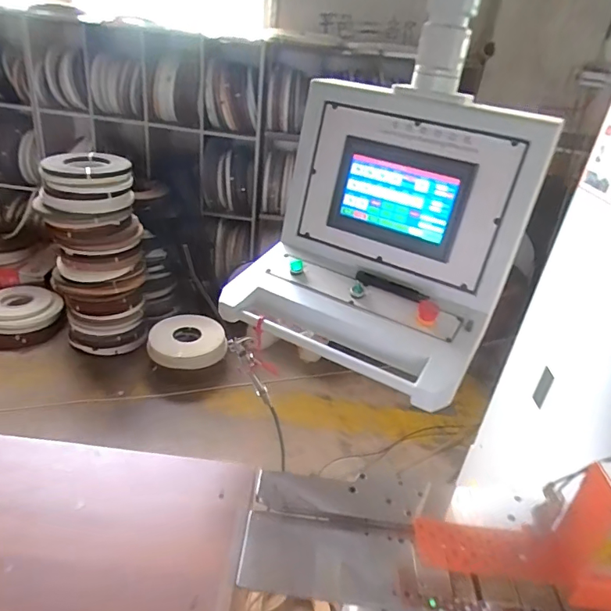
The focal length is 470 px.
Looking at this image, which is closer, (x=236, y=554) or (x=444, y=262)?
(x=236, y=554)

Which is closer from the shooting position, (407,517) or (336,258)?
(407,517)

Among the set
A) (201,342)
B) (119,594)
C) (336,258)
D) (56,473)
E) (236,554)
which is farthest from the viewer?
(201,342)

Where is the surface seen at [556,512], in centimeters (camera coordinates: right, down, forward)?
(39.3, 32.5, 73.5)

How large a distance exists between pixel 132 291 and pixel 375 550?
2069 mm

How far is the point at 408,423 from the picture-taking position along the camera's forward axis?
2.389 meters

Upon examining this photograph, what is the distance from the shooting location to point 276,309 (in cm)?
95.2

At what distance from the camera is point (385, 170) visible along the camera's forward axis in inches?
37.46

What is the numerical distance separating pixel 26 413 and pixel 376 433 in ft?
5.638

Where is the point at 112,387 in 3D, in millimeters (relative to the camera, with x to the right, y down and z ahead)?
(-1026, 433, 2490)

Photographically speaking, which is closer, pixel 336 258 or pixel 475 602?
pixel 475 602

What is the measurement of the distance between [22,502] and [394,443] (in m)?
1.814

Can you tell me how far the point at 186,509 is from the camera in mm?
827

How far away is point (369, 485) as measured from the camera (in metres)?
0.885

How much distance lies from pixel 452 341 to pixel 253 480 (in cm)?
45.0

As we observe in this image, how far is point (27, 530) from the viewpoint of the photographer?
0.758 m

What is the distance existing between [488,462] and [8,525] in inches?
51.25

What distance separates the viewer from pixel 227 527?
81.0 centimetres

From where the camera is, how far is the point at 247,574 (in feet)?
2.423

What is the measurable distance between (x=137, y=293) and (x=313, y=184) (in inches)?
70.68

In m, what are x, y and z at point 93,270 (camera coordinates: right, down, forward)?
(-1.074, -0.176, 2.376)

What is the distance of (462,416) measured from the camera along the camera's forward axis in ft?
8.416

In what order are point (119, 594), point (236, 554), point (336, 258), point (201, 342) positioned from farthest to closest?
point (201, 342) > point (336, 258) > point (236, 554) > point (119, 594)
